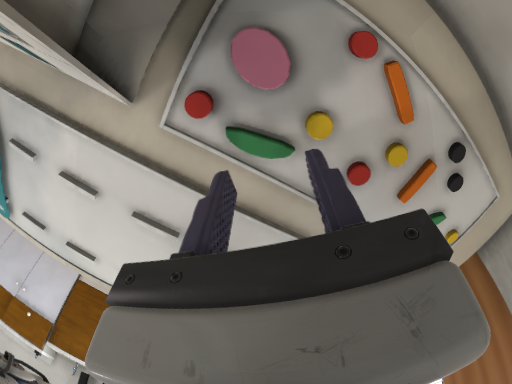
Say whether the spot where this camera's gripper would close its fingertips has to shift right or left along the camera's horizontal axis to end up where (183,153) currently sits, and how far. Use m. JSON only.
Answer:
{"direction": "left", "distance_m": 0.075}

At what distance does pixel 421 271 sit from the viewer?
43 millimetres

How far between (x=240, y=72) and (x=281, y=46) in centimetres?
3.4

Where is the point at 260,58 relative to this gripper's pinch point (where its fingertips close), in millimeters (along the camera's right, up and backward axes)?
(-6, 80, 11)

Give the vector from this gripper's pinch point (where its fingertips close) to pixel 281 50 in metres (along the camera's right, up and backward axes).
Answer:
(0.009, 0.084, 0.015)

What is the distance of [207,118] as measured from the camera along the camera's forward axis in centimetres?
17.7

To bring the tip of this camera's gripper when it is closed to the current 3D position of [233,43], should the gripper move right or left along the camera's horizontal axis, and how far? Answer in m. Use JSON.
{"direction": "left", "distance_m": 0.024}

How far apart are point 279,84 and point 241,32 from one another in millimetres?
46

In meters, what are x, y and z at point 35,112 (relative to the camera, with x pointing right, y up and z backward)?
(-0.250, 0.090, -0.164)

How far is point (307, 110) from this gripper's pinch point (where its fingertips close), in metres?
0.06

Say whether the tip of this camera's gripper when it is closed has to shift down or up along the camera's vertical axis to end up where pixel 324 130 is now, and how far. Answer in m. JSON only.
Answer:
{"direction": "up", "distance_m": 0.035}

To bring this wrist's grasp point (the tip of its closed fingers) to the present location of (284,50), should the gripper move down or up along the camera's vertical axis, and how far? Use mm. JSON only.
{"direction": "up", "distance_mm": 84}

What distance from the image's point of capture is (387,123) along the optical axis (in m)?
0.17

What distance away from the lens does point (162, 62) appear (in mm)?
154

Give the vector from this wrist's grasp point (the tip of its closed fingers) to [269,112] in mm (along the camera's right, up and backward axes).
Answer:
(2, 50, -21)

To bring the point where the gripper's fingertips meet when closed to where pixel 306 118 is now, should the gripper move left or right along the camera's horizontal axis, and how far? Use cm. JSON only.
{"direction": "right", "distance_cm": 3.1}

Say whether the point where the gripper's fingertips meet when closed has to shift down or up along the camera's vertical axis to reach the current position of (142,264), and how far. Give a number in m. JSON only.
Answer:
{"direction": "down", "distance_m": 0.039}

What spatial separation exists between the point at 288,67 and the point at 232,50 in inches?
1.61

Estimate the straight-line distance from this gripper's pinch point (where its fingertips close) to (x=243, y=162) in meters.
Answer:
0.05

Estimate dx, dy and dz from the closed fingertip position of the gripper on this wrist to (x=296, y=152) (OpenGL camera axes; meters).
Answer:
(0.026, 0.021, -0.040)
